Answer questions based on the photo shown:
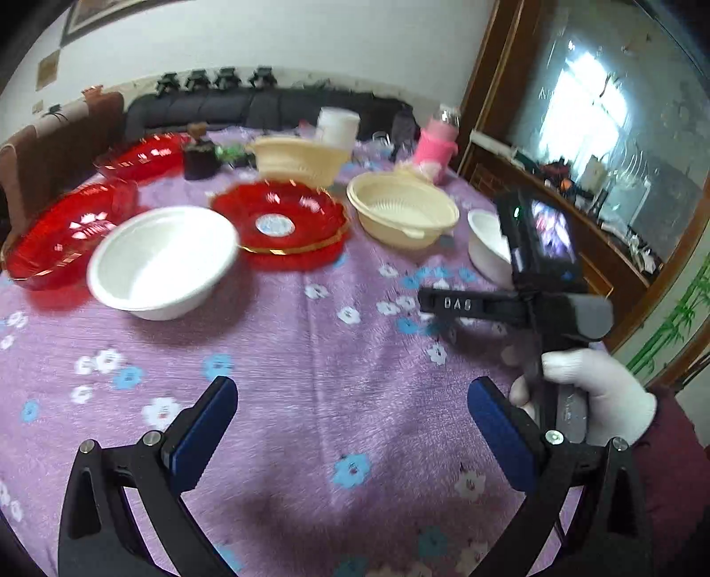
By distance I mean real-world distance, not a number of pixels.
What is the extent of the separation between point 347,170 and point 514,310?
43.3cm

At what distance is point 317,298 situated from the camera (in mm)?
238

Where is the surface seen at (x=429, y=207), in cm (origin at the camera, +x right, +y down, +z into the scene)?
(11.1, -13.4, 37.2)

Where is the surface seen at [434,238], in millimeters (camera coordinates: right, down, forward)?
(99, -73, 315)

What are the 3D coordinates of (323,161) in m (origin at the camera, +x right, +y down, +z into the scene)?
(-0.038, -0.177, 0.320)

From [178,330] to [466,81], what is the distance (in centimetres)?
220.3

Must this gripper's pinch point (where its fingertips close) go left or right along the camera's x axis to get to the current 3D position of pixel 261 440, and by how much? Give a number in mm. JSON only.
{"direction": "left", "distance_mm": 55}

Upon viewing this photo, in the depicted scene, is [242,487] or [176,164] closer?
[242,487]

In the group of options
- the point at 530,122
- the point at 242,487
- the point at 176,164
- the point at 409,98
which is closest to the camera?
the point at 242,487

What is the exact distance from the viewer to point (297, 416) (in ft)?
0.525

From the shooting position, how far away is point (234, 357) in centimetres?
17.8

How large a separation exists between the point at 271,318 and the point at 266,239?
113mm

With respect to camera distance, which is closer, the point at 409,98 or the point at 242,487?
the point at 242,487

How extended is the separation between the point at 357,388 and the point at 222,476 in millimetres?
109

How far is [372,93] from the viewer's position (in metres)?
1.356

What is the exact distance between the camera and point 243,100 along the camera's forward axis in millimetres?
1084

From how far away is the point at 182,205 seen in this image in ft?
0.977

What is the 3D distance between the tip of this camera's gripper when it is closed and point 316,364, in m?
0.068

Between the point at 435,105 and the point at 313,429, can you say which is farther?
the point at 435,105

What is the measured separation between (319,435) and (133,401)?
0.129 metres

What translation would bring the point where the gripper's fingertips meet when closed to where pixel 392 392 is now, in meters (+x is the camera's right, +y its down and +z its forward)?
(0.028, 0.033, 0.058)

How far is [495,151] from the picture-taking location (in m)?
1.091

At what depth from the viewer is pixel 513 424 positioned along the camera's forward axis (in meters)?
0.070

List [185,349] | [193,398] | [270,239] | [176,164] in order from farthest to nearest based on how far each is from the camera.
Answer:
1. [176,164]
2. [270,239]
3. [185,349]
4. [193,398]

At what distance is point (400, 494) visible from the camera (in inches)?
5.31

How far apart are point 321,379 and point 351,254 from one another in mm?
154

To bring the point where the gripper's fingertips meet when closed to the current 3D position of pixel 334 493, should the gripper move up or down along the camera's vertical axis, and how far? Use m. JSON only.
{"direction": "down", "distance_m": 0.078}
